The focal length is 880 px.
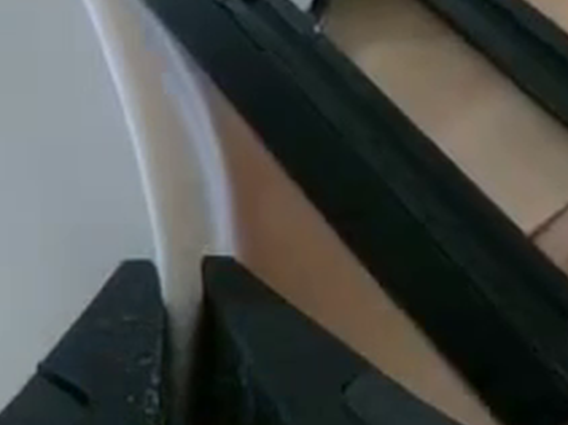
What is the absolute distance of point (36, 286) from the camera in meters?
0.122

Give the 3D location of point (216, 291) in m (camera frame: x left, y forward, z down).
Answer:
(0.007, 0.094, 0.008)

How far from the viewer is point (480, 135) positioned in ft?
1.099

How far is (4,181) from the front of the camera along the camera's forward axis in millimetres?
120

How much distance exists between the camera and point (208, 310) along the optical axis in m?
0.092

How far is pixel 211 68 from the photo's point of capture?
169 millimetres

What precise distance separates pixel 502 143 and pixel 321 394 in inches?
10.69

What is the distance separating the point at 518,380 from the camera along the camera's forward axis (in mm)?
140

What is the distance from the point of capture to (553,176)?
32.5 centimetres

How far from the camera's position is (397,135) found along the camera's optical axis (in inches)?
13.09

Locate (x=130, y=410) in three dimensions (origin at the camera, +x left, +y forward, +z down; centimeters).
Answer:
(1.2, 6.7, 1.5)

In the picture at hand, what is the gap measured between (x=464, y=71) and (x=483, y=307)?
212 mm

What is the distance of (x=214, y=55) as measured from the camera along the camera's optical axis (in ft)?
0.559

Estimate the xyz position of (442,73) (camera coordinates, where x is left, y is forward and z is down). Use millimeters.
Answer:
(-57, 344, -53)

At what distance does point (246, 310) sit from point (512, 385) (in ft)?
0.212
